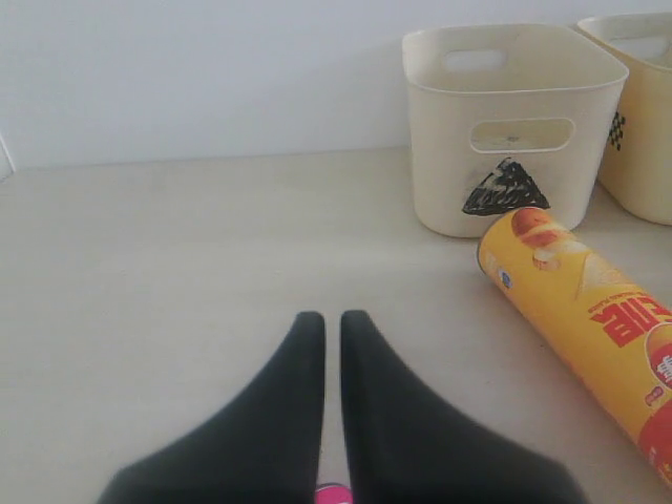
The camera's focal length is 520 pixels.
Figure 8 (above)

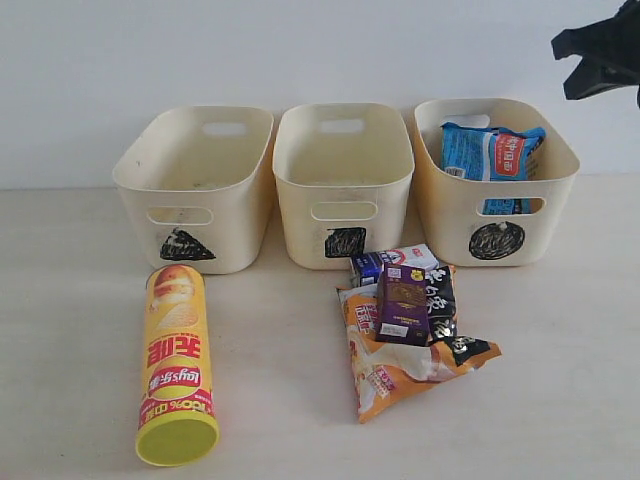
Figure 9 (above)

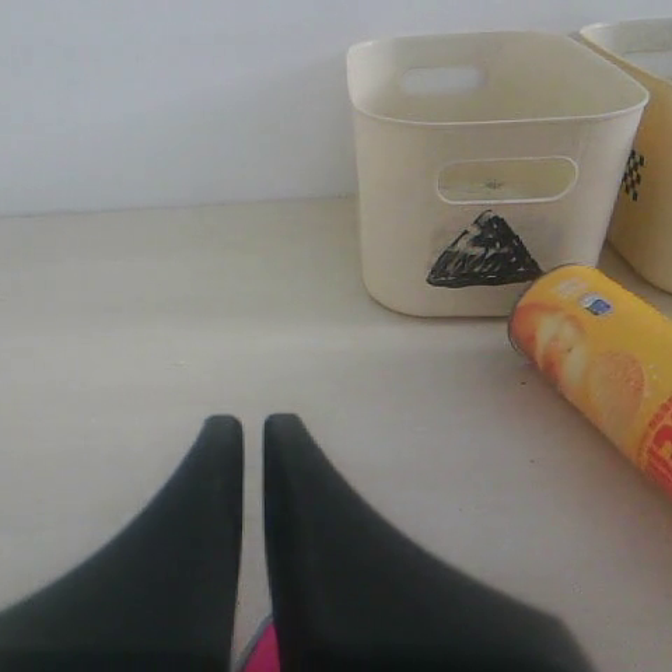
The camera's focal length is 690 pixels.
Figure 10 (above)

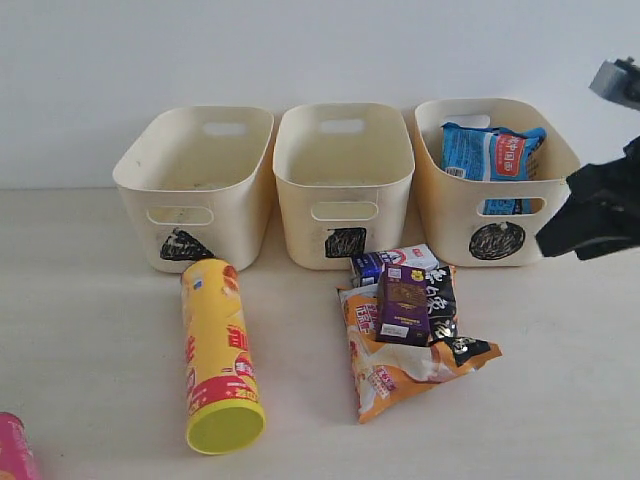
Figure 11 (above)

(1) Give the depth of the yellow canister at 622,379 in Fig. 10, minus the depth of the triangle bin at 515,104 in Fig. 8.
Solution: -5.8 cm
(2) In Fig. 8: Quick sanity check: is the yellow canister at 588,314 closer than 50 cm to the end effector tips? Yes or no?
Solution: yes
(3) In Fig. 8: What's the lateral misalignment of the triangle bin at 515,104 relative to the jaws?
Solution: 13.6 cm to the right
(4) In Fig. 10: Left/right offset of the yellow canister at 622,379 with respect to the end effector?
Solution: 17.7 cm to the right
